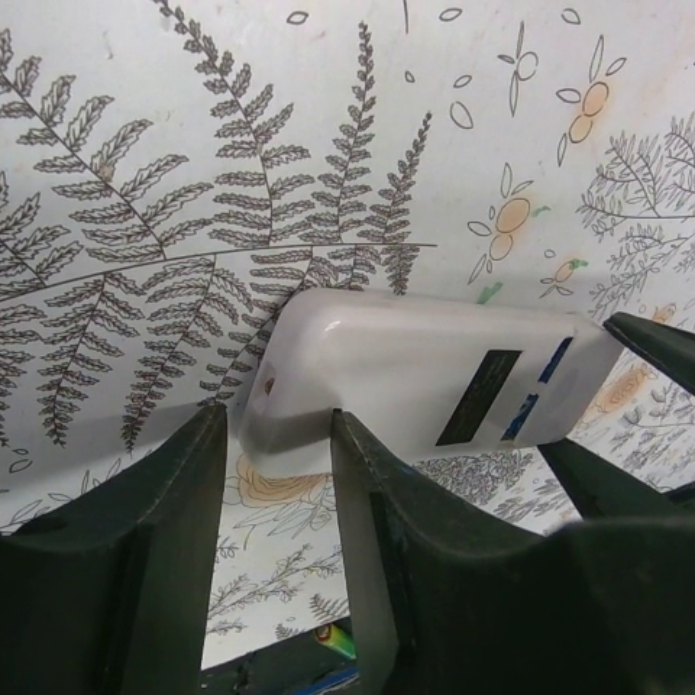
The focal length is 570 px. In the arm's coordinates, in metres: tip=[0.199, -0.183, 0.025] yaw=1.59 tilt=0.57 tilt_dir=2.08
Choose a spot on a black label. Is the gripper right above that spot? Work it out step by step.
Black label: at (485, 387)
Going straight down, the gripper lands at: (277, 421)
Gap right in the image ≈ 0.069 m
Gap up in the image ≈ -0.009 m, after correcting for the viewing angle (in raw pixels, the point is above the landing spot)
Image right, in the arm's axes = (cos(yaw), sin(yaw)) = (cos(1.59), sin(1.59)) = (-0.019, 1.000)
Image up, in the arm's axes = (-sin(yaw), cos(yaw)) = (-1.000, -0.019)
Move = gap right · image right + gap up · image up = 0.069 · (-0.019, 1.000) + (-0.009) · (-1.000, -0.019) = (0.008, 0.069) m
New position = tip + move = (0.199, -0.183) + (0.008, 0.069) = (0.207, -0.114) m
Distance to move = √(0.008² + 0.069²) = 0.069 m
Lined up (within 0.02 m)? 0.069 ≥ 0.02, so no
